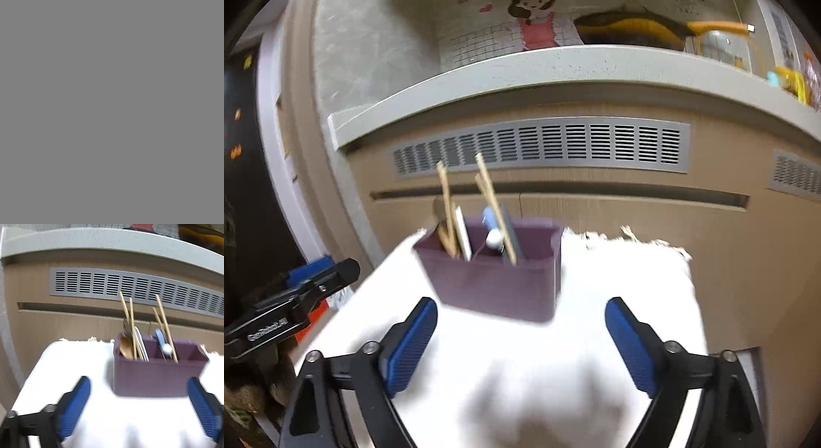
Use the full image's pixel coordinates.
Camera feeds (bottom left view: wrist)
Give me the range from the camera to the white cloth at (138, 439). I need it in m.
Its depth is about 0.21 m.
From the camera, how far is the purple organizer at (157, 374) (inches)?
Roughly 10 in.
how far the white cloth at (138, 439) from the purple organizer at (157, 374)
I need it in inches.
About 5 in, straight-line.
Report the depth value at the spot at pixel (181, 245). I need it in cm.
The spot at pixel (181, 245) sits about 28 cm away.
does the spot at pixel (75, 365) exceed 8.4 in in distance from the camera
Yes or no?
yes
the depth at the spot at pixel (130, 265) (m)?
I'd say 0.35 m.
